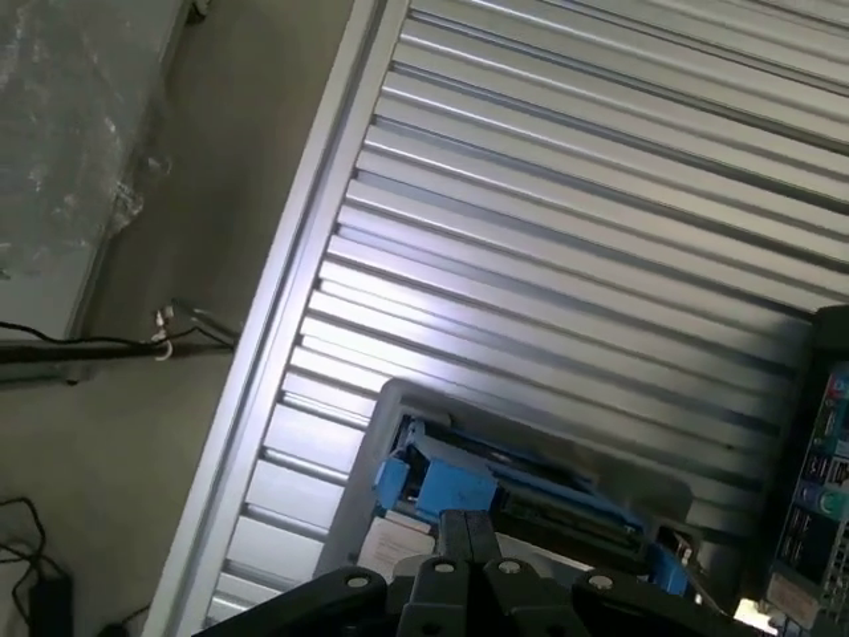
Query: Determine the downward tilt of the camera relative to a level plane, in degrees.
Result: 86°
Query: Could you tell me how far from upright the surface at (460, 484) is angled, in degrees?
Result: 84°
